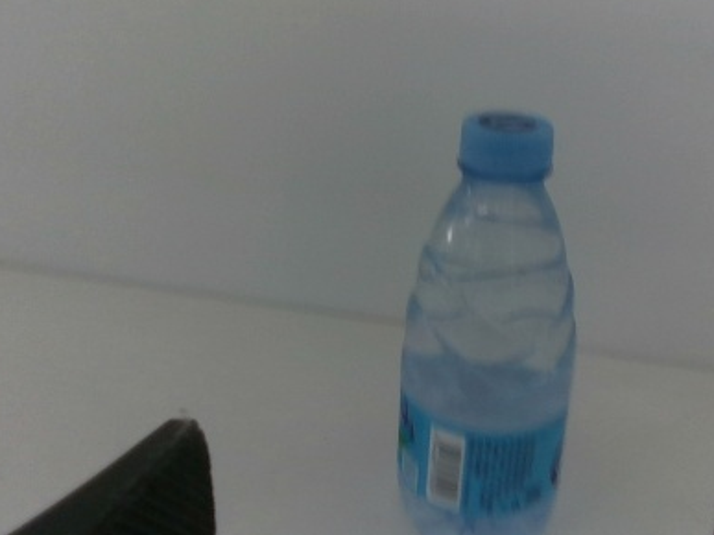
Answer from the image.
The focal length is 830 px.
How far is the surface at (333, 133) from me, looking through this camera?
17.9 inches
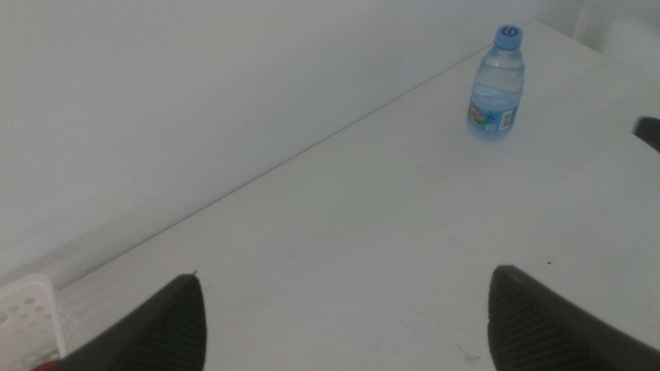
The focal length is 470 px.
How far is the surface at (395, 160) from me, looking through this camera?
27.4 inches
